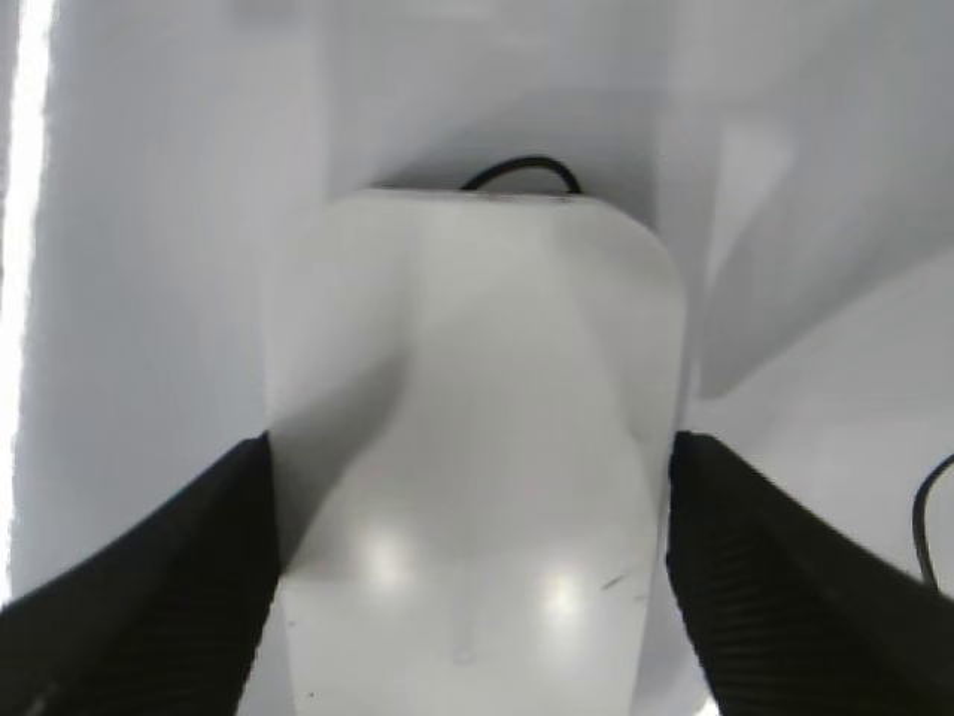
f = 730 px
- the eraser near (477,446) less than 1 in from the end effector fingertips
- Yes
